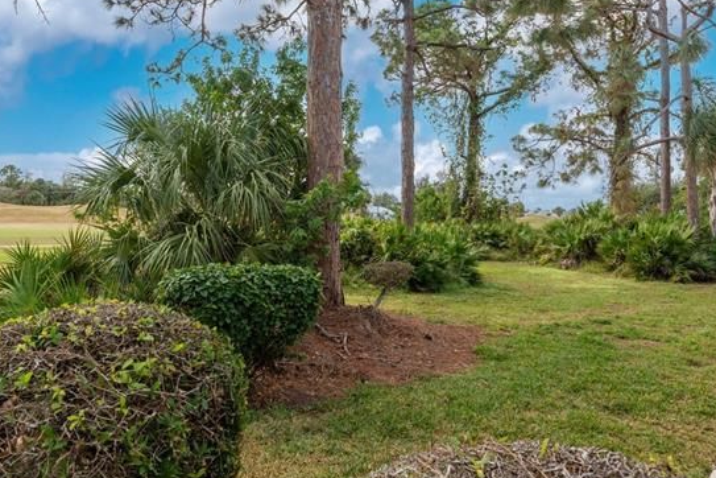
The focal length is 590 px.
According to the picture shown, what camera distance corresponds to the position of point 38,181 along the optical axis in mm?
12896

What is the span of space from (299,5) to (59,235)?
12.3 ft

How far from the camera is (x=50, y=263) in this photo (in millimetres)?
5690

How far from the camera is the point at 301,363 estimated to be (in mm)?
5295

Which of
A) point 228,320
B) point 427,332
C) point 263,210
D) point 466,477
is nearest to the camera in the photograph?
point 466,477

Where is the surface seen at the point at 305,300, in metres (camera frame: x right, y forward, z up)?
(-0.42, 4.51, -0.45)

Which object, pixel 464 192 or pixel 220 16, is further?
pixel 464 192

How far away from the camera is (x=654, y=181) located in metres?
22.8

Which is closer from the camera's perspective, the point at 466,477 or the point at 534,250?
the point at 466,477

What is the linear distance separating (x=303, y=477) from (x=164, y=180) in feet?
10.7

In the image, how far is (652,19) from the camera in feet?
51.1

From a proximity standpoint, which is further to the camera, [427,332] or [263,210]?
[427,332]

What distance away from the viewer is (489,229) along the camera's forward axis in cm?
1674

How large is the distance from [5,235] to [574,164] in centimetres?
1788

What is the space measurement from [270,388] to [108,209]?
8.19 ft

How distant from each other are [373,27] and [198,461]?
47.5 ft

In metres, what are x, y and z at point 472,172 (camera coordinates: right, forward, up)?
(3.30, 17.81, 2.01)

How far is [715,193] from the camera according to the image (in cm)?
1428

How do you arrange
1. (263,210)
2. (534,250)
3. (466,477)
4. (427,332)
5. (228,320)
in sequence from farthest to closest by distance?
(534,250)
(427,332)
(263,210)
(228,320)
(466,477)

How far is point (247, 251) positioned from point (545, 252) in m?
11.3

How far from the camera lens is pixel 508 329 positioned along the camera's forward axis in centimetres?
743

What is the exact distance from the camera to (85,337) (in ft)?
5.77

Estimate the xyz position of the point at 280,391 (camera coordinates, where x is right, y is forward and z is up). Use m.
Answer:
(-0.64, 4.78, -1.20)
